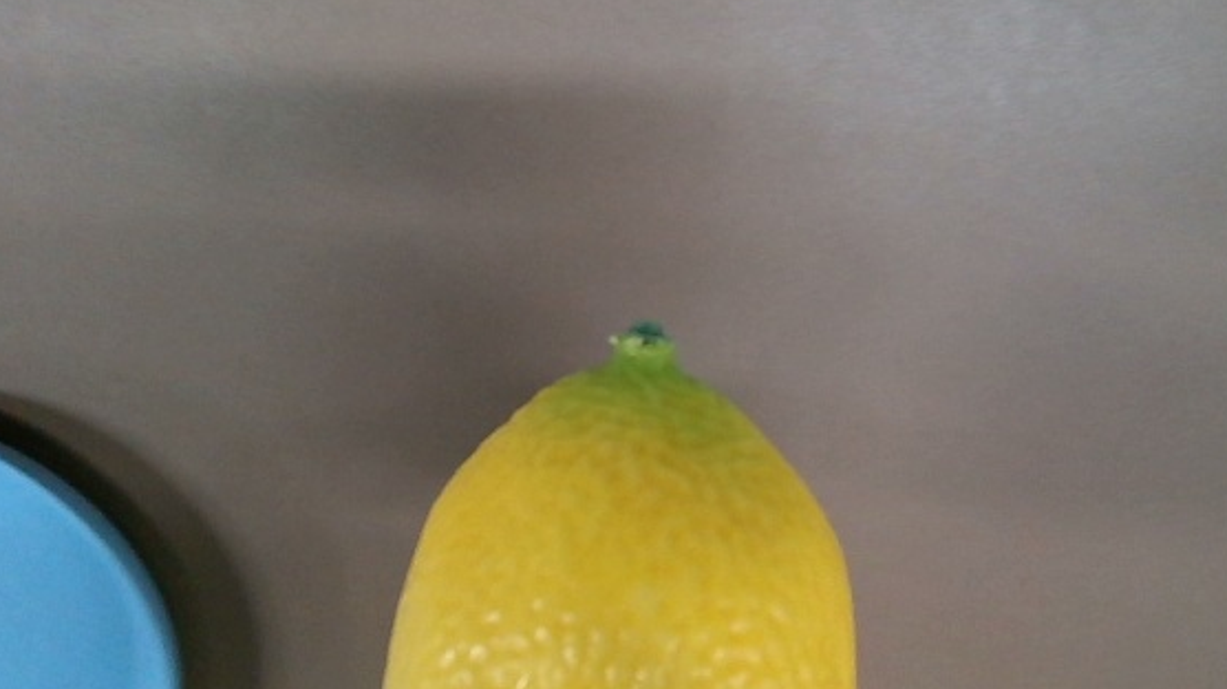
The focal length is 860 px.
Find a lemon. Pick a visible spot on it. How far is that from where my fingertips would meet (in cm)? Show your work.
Where the fingertips would meet: at (642, 668), depth: about 16.4 cm
Lemon: at (621, 668), depth: about 8.8 cm
Forward = object depth - fingertip depth = 8.8 - 16.4 = -7.6 cm
Right of the fingertips: about 0.3 cm
Down from the fingertips: about -2.8 cm
Total distance = sqrt(forward^2 + right^2 + down^2) = sqrt((-7.6)^2 + 0.3^2 + (-2.8)^2) = 8.1 cm
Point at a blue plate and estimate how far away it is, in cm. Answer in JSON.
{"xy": [82, 645], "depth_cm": 31.6}
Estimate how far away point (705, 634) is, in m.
0.091
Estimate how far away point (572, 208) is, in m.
0.274
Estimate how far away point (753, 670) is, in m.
0.092
